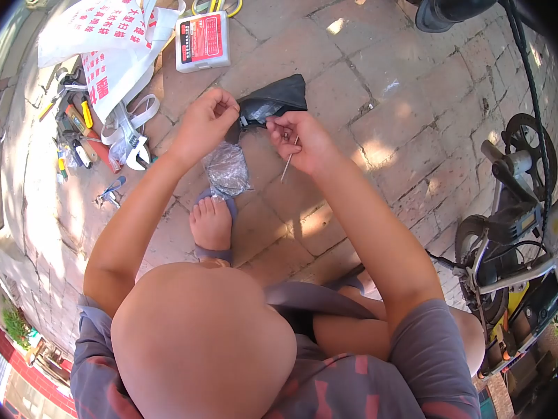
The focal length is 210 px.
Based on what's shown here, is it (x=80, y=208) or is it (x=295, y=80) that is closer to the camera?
(x=295, y=80)

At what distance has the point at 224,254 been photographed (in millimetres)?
445

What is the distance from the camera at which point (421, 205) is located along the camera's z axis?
509 millimetres

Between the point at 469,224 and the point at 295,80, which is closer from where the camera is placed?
the point at 295,80

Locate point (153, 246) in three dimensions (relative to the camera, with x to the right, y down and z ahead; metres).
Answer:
(-0.348, 0.101, 0.515)

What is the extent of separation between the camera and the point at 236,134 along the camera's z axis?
341 millimetres

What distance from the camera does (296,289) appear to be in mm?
367

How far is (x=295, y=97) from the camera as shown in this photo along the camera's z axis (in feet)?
0.976

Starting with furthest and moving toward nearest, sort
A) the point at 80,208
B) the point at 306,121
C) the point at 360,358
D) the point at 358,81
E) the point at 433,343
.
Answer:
the point at 80,208 → the point at 358,81 → the point at 306,121 → the point at 360,358 → the point at 433,343

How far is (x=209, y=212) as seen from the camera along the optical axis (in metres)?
0.434

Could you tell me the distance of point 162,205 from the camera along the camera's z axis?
265 mm

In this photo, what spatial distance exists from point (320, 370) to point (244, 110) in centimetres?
40.3

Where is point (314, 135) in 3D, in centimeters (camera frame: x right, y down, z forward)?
(4.8, -9.7, 27.0)

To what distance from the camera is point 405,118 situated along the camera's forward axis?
1.327 ft

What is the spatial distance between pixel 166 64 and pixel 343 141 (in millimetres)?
405

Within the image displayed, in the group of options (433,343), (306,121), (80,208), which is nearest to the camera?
(433,343)

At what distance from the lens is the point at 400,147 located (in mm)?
435

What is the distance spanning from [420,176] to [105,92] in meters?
0.751

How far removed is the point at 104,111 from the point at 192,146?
24.7 centimetres

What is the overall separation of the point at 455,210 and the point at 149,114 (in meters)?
0.887

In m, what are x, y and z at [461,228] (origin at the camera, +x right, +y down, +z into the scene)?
(0.629, 0.058, 0.536)

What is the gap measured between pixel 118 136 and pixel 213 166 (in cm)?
23.0

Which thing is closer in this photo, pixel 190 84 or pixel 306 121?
pixel 306 121
